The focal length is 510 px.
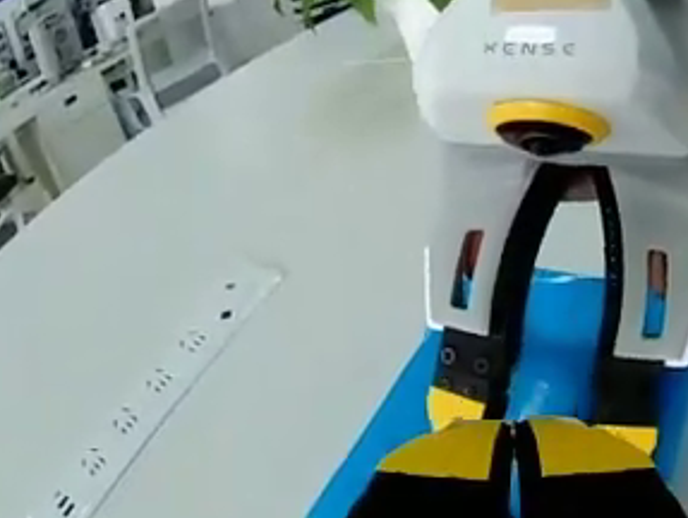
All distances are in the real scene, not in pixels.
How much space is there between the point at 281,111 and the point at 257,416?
1.676 feet

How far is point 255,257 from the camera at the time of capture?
17.14 inches

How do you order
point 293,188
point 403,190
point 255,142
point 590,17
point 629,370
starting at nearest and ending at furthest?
point 590,17 → point 629,370 → point 403,190 → point 293,188 → point 255,142

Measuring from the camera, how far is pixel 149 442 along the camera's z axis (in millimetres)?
312

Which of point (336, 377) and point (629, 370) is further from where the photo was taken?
point (336, 377)

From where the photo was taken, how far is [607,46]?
7.9 centimetres

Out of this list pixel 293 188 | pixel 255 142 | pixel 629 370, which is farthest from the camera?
pixel 255 142

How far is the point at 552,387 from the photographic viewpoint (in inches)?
9.50

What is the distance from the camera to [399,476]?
8.6 centimetres

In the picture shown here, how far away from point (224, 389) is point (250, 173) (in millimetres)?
307

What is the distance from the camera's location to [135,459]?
1.000 feet

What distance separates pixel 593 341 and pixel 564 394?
33 mm

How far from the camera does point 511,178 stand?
0.500 feet

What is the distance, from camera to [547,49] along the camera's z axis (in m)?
0.084

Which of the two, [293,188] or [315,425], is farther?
[293,188]

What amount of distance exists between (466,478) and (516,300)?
3.42 inches

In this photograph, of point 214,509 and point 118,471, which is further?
point 118,471

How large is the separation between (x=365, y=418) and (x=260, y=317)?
0.428 feet

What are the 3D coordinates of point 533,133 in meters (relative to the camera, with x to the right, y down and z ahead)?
(0.040, -0.027, 0.101)

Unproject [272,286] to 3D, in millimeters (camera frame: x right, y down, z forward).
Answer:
(-57, 22, 397)

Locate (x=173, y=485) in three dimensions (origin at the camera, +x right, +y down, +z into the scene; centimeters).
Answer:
(-11.4, 13.8, 28.0)

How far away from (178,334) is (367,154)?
0.264 m

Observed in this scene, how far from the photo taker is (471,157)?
0.159 meters
